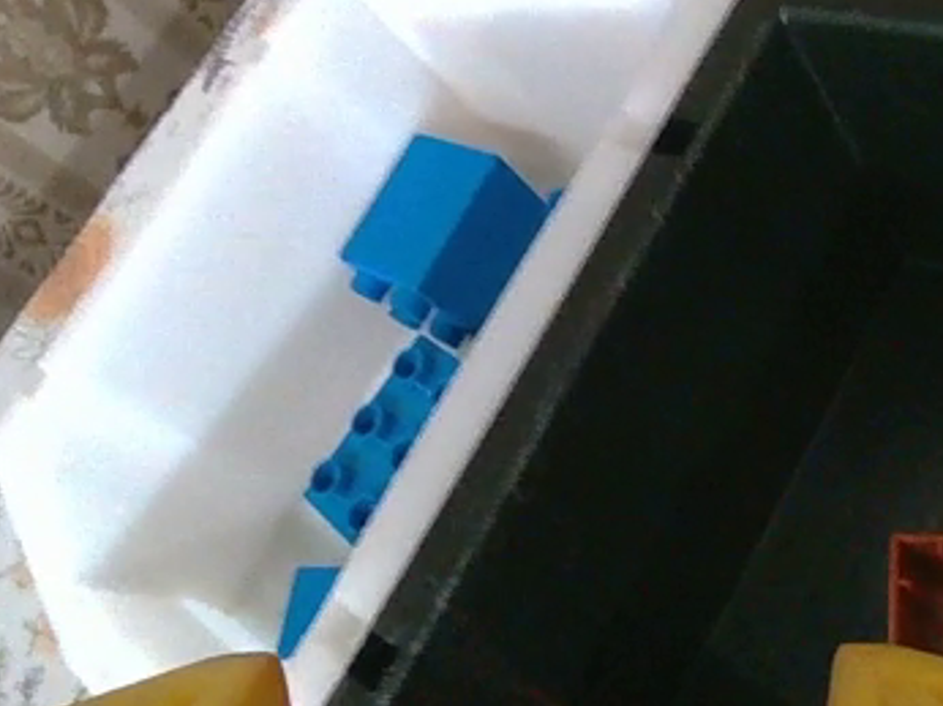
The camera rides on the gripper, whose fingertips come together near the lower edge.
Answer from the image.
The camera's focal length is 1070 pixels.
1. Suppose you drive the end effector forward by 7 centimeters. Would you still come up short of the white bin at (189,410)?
yes
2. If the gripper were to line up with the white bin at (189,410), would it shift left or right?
left
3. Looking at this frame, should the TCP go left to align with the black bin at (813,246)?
no
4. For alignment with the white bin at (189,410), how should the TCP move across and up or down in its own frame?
8.4 centimeters left; 5.8 centimeters down
